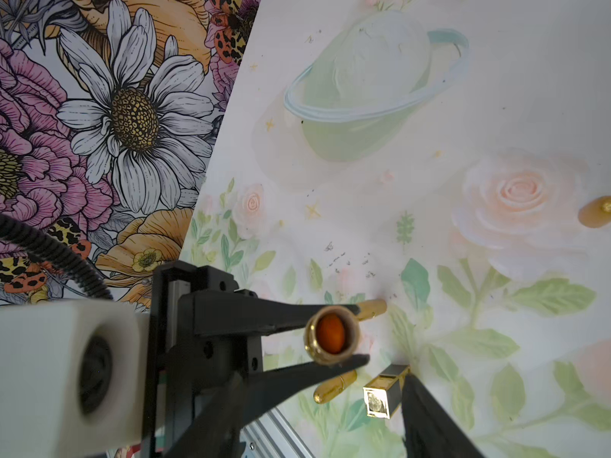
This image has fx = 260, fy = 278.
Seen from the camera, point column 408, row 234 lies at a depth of 29.4 cm.
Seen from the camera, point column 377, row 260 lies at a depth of 31.3 cm.
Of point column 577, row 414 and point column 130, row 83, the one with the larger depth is point column 130, row 83.
